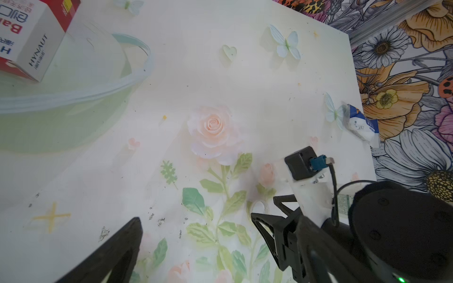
The distance from the camera to the red-and-white box at pixel x=35, y=22 comes out to 17.7 centimeters.
To line the gripper up with the red-and-white box at pixel x=35, y=22, it should move 20.8 centimeters to the left and 11.6 centimeters up.
